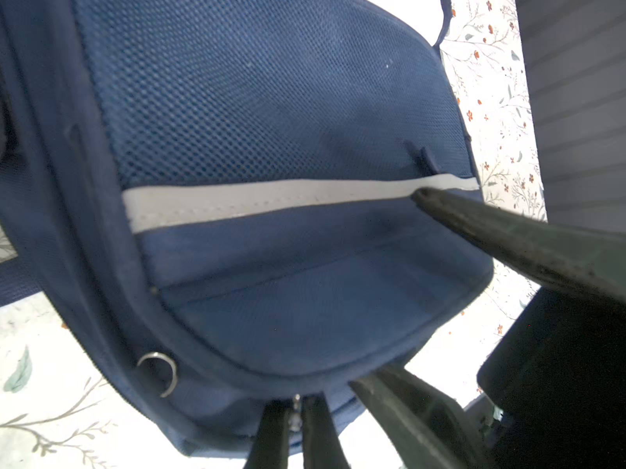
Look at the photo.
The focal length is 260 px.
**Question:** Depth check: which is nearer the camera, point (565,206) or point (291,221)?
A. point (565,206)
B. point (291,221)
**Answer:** B

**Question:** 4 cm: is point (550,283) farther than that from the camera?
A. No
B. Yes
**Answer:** B

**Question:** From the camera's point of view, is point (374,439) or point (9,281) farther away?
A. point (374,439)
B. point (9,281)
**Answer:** A

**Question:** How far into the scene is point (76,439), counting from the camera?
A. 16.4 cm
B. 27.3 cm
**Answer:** A

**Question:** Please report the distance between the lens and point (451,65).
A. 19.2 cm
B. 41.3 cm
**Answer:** B

